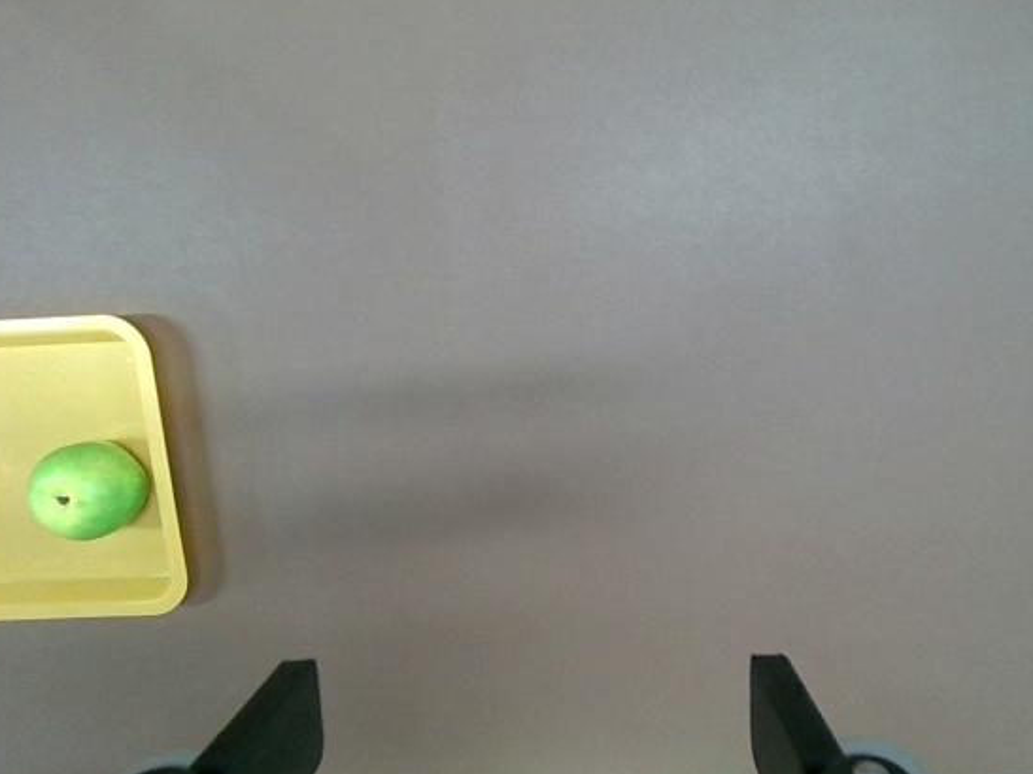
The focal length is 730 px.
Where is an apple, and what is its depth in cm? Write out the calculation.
Position in the image: (91, 487)
Endpoints: (88, 442), (88, 538)
Size in pixels = 538 - 442 = 96 px
Physical size ~ 7.9 cm
Depth = focal length * physical size / size in pixels = 730 * 7.9 / 96 = 60.1 cm
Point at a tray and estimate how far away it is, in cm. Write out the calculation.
Position in the image: (61, 382)
Endpoints: (73, 318), (81, 616)
Size in pixels = sqrt((81 - 73)**2 + (616 - 318)**2) = 298 px
Physical size ~ 26.5 cm
Depth = focal length * physical size / size in pixels = 730 * 26.5 / 298 = 64.9 cm
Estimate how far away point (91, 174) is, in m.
0.593
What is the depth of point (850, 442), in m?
0.604
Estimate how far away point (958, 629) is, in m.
0.632
